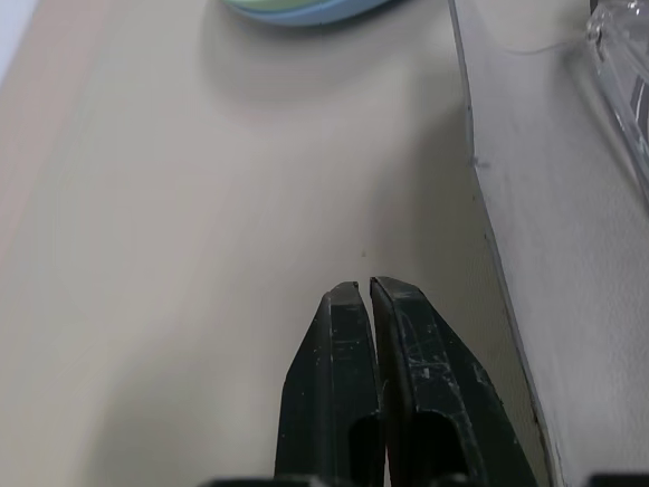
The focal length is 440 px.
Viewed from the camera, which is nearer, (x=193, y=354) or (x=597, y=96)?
(x=597, y=96)

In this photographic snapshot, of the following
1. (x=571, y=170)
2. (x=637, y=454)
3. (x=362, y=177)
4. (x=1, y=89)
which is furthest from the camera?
(x=1, y=89)

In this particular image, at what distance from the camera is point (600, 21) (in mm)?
130

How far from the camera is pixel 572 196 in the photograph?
125mm

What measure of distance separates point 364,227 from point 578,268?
0.221 feet

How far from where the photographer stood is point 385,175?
0.158 m

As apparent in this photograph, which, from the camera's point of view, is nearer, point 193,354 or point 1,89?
point 193,354

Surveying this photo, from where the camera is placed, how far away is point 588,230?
0.121 metres

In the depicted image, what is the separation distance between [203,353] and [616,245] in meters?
0.145

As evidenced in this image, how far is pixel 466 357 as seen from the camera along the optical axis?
6.9 cm

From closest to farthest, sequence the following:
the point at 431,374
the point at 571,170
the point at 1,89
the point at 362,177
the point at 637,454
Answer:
the point at 431,374
the point at 637,454
the point at 571,170
the point at 362,177
the point at 1,89

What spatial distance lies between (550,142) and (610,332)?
0.057 m

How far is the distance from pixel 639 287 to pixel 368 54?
0.127m

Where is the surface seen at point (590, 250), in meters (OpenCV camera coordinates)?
(0.072, 0.002, 0.119)

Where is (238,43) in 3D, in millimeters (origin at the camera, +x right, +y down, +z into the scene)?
(-45, -105, 229)

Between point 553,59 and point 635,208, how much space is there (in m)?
0.055

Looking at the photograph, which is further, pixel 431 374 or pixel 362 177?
pixel 362 177

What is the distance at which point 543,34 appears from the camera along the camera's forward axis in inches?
5.61

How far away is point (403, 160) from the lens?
15.6 cm

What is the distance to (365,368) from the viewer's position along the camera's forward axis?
67 mm

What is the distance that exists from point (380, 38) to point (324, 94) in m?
0.031

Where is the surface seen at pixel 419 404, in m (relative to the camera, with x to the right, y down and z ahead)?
(0.013, 0.022, 0.061)

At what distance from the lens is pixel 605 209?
4.73 inches
